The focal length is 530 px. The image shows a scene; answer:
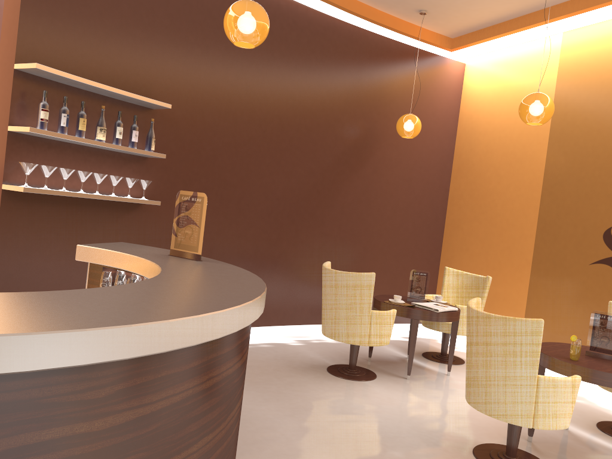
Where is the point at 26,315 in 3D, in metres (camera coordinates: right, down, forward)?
(-0.77, 0.24, 1.46)

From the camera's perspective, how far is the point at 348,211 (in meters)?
6.67

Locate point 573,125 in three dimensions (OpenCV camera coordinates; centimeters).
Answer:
(296, -115, 587)

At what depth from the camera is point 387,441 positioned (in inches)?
141

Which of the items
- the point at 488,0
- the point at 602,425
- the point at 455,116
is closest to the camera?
the point at 602,425

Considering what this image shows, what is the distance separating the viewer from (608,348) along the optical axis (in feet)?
12.5

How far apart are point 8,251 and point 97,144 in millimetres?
1035

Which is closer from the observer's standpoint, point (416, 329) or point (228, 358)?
point (228, 358)

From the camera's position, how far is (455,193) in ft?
24.2

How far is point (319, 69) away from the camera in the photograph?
623cm

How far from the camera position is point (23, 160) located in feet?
12.9

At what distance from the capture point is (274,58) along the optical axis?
5832mm

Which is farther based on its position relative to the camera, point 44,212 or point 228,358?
point 44,212

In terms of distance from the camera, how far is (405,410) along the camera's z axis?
4.22 metres

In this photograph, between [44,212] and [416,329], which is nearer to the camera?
[44,212]

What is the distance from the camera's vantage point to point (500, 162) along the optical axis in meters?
6.73

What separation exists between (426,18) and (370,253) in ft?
9.84

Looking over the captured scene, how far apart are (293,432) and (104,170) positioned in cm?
268

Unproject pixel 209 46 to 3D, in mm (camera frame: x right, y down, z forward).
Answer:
(-958, -1817, 5258)

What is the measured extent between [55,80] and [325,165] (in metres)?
3.21

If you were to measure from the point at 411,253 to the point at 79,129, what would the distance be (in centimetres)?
462

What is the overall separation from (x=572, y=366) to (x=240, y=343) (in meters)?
2.49

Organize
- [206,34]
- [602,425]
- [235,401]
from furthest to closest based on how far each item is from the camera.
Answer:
[206,34] > [602,425] > [235,401]
